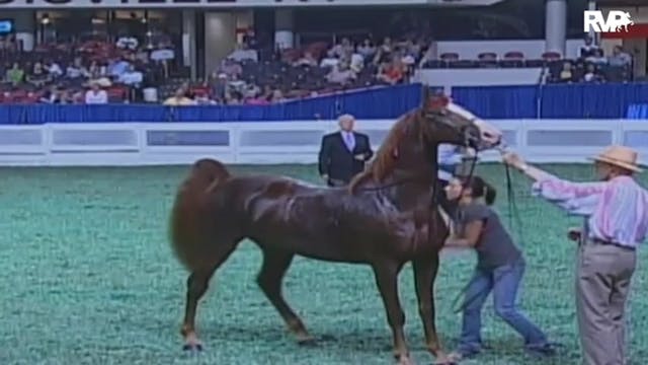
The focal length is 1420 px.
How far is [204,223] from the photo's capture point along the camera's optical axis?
31.4 feet

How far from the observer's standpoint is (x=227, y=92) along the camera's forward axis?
119 ft

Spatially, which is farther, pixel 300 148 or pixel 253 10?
pixel 253 10

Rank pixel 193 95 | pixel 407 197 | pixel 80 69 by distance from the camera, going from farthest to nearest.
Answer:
pixel 80 69 > pixel 193 95 > pixel 407 197

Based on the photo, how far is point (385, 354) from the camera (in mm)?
9242

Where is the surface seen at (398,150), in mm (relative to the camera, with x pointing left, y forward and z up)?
(-460, 8766, 197)

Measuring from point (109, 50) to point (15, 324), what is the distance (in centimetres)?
3299

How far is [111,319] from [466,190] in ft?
10.7

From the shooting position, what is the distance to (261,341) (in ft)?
32.1

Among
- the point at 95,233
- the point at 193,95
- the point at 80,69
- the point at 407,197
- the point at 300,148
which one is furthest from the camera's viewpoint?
the point at 80,69

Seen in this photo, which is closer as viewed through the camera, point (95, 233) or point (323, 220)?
point (323, 220)

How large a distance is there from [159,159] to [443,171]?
18.1 metres

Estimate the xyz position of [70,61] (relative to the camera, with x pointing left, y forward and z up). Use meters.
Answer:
(7.48, 41.84, 3.57)

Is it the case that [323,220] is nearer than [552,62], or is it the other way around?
[323,220]

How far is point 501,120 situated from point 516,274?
19.4 m

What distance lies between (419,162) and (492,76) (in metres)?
30.5

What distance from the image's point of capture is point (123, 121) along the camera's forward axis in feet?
93.7

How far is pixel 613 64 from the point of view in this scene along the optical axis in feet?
121

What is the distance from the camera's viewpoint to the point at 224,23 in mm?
46062

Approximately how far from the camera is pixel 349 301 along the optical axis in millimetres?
11500

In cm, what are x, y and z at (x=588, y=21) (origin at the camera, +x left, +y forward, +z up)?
(-827, 4434, 502)

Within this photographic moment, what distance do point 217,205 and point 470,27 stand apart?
36.4m

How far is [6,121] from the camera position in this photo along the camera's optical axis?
28859mm
